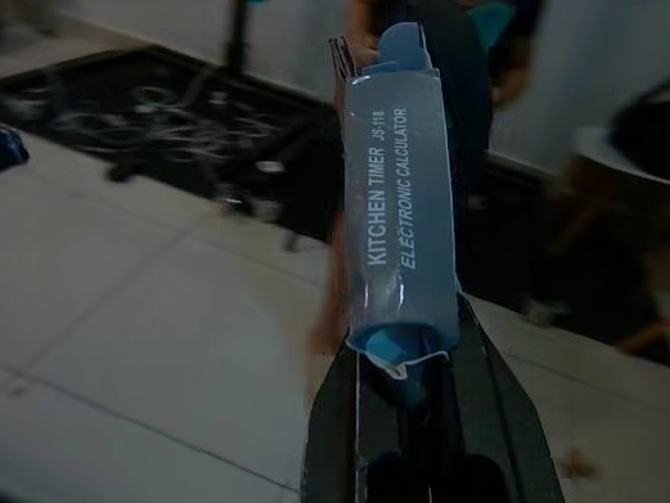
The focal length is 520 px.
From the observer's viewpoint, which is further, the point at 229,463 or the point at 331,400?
the point at 229,463

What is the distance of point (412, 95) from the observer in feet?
0.321

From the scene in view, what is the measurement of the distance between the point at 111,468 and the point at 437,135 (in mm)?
972

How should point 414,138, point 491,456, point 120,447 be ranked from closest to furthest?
point 491,456 < point 414,138 < point 120,447

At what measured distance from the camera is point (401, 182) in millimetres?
87

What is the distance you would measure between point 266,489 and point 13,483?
39.4cm

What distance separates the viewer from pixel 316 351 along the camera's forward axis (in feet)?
3.745

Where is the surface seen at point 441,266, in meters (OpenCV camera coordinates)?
(0.016, 0.002, 0.080)

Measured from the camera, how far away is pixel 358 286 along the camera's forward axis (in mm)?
79

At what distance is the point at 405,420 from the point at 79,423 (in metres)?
1.023

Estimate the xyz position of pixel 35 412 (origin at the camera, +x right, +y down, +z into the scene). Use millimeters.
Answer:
(-519, 278, 956)

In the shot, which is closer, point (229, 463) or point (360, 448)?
point (360, 448)

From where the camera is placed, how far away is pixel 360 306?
3.04 inches

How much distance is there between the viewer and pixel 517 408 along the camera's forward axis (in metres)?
0.073

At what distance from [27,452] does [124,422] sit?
146 millimetres

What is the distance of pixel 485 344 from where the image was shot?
80 mm

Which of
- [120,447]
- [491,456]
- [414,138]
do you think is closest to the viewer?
[491,456]

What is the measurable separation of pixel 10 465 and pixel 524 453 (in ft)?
3.402

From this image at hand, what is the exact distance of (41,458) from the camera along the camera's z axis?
35.64 inches

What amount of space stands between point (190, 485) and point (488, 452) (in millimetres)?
936

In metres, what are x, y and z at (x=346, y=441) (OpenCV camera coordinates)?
(0.002, 0.024, 0.069)

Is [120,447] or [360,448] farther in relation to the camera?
[120,447]

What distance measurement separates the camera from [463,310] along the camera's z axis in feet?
0.280
